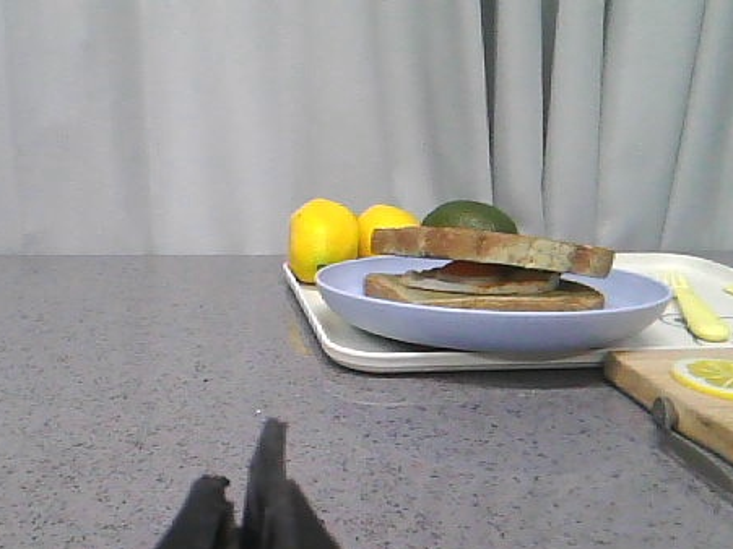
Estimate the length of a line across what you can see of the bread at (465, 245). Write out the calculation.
Real span ≈ 15.1 cm
Edges: (373, 236), (611, 261)
Apparent span = √((611 - 373)² + (261 - 236)²) = 239 px
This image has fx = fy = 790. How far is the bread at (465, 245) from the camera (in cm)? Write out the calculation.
Depth = focal length × real span / apparent span = 790 × 15.1 / 239 = 49.9 cm
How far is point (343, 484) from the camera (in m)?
0.346
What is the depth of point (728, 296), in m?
0.638
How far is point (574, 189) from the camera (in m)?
0.804
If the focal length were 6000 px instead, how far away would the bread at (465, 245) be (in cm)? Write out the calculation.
Depth = focal length × real span / apparent span = 6000 × 15.1 / 239 = 379.1 cm
